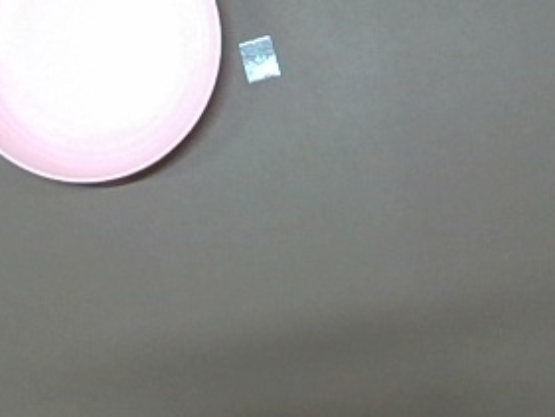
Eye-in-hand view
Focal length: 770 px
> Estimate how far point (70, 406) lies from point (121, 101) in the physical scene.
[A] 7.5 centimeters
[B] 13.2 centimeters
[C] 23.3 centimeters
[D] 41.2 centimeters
C
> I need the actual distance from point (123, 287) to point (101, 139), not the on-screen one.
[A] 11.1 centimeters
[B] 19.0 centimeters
A
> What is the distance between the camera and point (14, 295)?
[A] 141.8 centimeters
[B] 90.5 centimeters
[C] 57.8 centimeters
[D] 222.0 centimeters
C
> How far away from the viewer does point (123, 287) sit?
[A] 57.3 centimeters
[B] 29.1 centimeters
A
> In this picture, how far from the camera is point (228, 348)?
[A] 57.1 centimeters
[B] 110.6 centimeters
A
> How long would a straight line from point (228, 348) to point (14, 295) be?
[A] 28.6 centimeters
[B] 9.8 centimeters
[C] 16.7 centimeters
C
